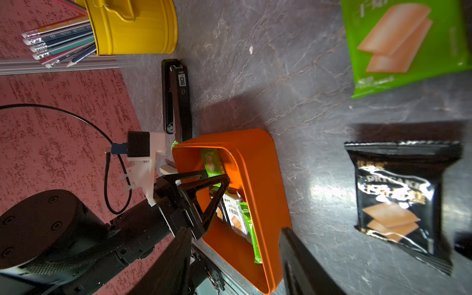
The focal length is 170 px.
### Suppose the picture is shown in a mirror. Does the green packet at (x=407, y=37) then appear on the left?
yes

### To push the black packet at (x=399, y=169) away from the gripper, which side of it should your hand go on, left or right, as seen from the camera?
left

